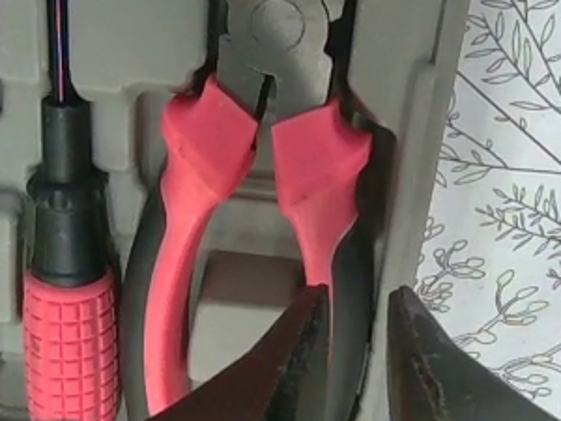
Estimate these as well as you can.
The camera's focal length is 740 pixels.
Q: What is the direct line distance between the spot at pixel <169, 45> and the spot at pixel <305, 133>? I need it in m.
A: It's about 0.032 m.
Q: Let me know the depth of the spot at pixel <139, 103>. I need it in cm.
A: Maybe 16.1 cm.
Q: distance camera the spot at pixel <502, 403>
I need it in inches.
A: It's roughly 3.3 in from the lens.
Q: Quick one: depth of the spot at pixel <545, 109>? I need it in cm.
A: About 16.8 cm.
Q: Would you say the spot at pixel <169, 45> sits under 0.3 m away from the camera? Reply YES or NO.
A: YES
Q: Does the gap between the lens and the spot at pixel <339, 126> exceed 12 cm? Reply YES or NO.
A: YES
